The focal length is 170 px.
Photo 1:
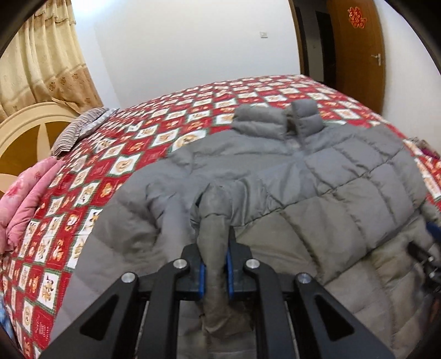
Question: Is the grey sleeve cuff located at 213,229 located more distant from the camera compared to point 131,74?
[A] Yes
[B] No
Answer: B

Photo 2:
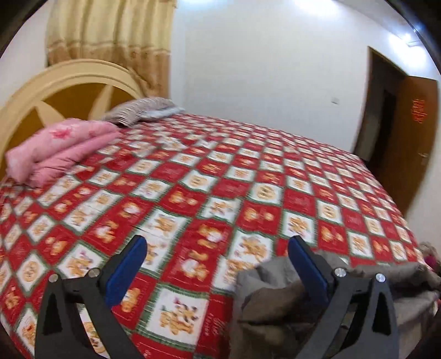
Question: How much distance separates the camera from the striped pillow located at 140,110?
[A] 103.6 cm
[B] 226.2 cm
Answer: A

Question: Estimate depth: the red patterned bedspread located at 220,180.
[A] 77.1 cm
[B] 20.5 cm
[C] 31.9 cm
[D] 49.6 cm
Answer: D

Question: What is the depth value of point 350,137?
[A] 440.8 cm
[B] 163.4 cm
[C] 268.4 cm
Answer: B

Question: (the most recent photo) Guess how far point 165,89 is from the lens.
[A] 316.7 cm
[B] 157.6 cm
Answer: B

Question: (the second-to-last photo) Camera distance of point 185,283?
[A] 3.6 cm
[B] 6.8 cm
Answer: B

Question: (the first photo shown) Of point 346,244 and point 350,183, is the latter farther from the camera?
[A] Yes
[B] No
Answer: A

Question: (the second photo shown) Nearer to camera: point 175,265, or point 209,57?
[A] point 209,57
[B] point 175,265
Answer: B

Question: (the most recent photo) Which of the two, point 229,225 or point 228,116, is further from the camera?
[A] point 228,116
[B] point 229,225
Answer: A

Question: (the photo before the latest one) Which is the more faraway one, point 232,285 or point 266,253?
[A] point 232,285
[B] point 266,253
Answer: B

